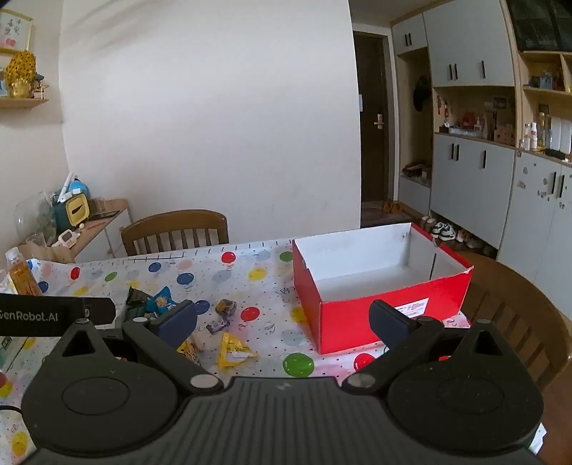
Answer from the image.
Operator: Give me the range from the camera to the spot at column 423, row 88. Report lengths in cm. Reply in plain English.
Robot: From the viewpoint of this photo, the spot at column 423, row 88 is 237.2 centimeters away.
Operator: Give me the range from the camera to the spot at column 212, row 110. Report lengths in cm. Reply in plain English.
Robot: From the viewpoint of this photo, the spot at column 212, row 110 is 115.1 centimeters away.
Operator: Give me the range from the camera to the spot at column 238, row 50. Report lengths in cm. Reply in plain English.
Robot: From the viewpoint of this photo, the spot at column 238, row 50 is 104.5 centimeters away.
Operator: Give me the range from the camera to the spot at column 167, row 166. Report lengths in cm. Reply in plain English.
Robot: From the viewpoint of this photo, the spot at column 167, row 166 is 121.7 centimeters away.
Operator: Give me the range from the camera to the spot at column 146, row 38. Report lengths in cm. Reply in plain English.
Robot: From the viewpoint of this photo, the spot at column 146, row 38 is 91.7 centimeters away.
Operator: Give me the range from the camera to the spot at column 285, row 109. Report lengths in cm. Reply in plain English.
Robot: From the viewpoint of this photo, the spot at column 285, row 109 is 120.3 centimeters away.
